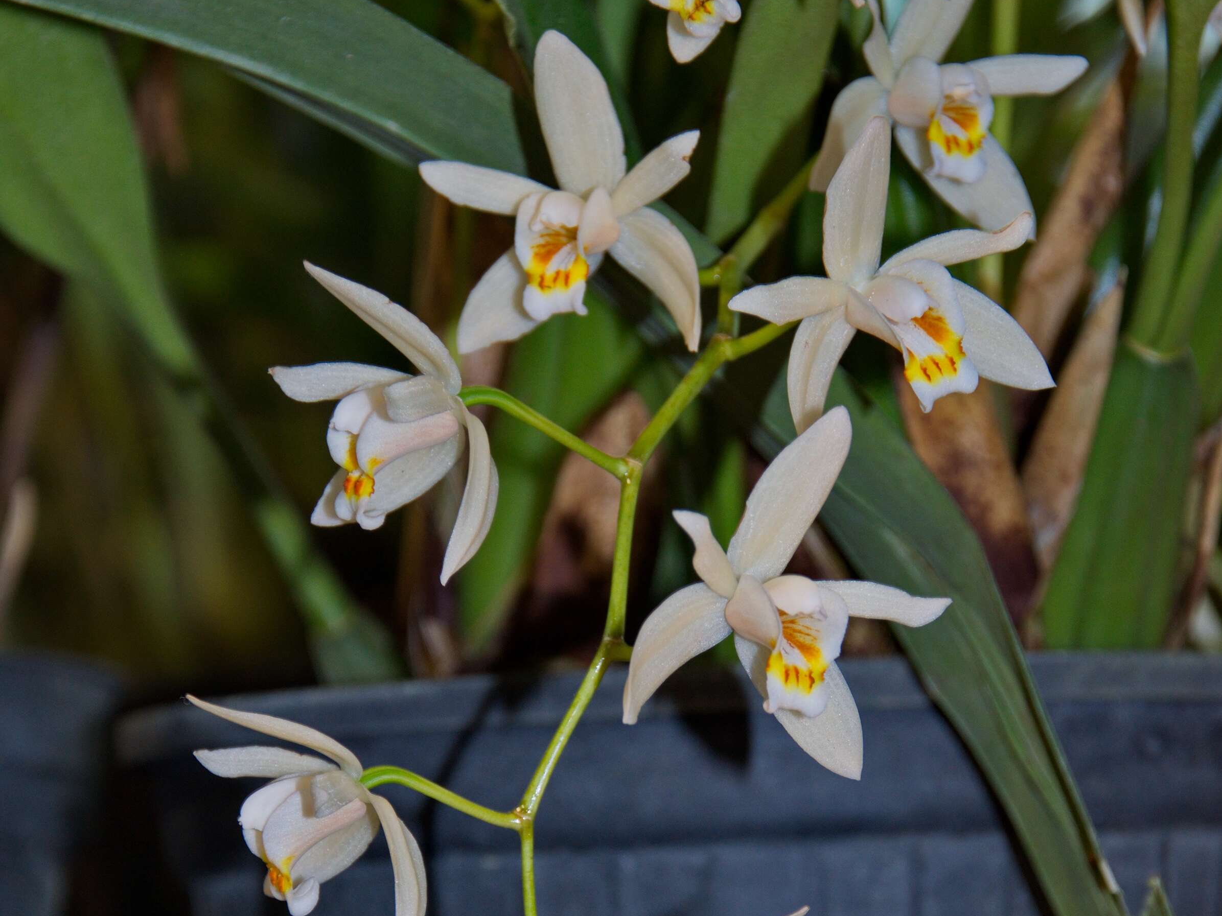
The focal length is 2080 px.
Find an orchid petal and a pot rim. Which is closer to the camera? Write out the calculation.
Orchid petal: pixel (790, 496), depth: about 30.6 cm
Pot rim: pixel (731, 696), depth: about 36.2 cm
Compare the depths: 30.6 < 36.2
Answer: orchid petal
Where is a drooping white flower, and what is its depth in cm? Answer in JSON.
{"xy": [777, 608], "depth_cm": 30.4}
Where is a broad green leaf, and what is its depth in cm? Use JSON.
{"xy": [1042, 818], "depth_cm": 35.3}
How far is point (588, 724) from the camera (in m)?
0.368
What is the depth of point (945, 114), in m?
0.336
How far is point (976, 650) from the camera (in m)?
0.347
